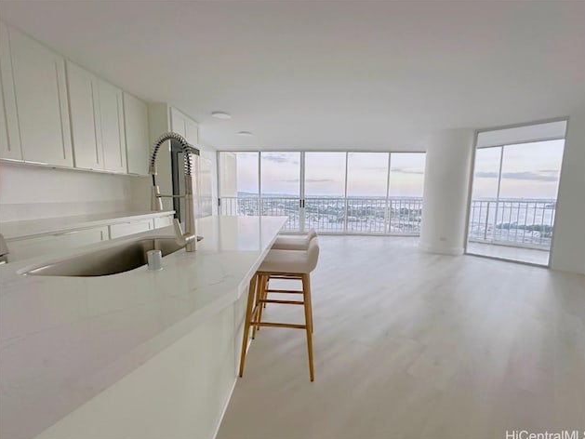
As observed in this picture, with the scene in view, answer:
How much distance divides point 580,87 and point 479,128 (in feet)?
5.30

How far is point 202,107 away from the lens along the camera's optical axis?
11.4 ft

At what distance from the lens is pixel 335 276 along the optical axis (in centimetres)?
344

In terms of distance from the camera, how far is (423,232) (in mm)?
4931

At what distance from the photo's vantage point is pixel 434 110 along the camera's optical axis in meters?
3.42

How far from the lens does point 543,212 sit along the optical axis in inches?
203

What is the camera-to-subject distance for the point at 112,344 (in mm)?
445

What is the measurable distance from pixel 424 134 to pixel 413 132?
10.7 inches

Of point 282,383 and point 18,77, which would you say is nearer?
point 282,383

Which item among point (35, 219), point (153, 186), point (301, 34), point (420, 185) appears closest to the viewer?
point (153, 186)

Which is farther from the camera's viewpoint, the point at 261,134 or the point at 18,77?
the point at 261,134

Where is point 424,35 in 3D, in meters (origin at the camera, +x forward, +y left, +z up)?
(1.83, -0.95, 1.32)

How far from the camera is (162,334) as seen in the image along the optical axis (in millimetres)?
481

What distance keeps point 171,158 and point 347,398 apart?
3438 mm

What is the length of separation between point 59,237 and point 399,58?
311 cm

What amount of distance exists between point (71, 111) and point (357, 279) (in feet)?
11.5

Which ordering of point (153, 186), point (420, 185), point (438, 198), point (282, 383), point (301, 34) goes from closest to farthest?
point (153, 186) → point (282, 383) → point (301, 34) → point (438, 198) → point (420, 185)

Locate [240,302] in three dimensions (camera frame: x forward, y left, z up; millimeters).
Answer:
(1704, 342, -549)

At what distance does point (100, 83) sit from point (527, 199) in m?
7.37

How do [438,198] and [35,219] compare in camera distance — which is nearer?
[35,219]

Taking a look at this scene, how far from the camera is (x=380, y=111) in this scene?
137 inches

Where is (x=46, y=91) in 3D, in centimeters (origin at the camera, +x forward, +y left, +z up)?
(212, 202, 105)

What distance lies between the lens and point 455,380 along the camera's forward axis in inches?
62.7
